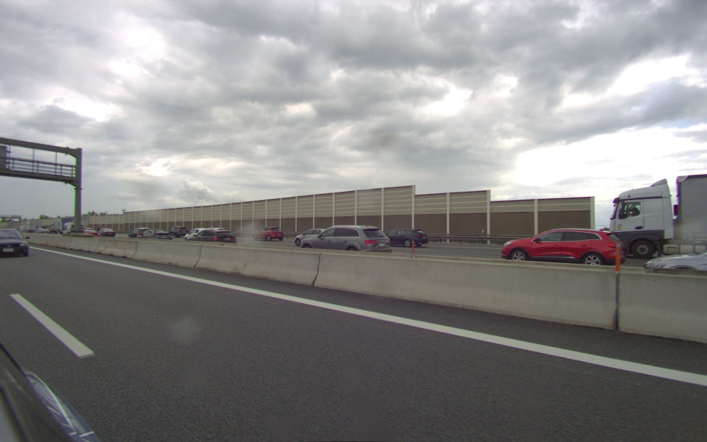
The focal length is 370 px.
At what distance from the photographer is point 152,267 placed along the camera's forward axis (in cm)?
1465

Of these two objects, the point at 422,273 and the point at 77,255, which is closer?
the point at 422,273

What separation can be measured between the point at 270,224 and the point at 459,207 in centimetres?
3168

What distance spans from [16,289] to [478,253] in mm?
22479

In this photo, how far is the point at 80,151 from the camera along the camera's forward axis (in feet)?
107

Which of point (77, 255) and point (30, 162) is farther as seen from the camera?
point (30, 162)

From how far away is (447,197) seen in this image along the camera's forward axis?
36295mm

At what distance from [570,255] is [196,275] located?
45.0 feet

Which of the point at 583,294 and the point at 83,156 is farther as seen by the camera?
the point at 83,156

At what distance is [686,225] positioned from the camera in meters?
17.3

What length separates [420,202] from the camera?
1513 inches

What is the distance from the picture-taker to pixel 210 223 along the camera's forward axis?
7331 centimetres

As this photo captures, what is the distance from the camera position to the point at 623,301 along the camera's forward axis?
5152mm

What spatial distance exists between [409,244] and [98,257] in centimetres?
1712

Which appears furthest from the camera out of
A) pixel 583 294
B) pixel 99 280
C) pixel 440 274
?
pixel 99 280

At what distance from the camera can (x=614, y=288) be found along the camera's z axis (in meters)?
5.22

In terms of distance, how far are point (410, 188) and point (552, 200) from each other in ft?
45.0

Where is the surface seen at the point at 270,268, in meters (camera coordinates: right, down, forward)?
(-2.16, 1.32, 10.24)

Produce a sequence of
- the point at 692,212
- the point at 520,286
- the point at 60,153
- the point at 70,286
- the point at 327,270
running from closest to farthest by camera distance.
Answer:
1. the point at 520,286
2. the point at 327,270
3. the point at 70,286
4. the point at 692,212
5. the point at 60,153

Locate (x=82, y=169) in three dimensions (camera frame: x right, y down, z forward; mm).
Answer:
(-23681, -4357, 32800)

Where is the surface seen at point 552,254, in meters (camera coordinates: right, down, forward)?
(8.15, 1.35, 14.67)

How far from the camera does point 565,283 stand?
5.61m

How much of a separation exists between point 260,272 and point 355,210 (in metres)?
34.0
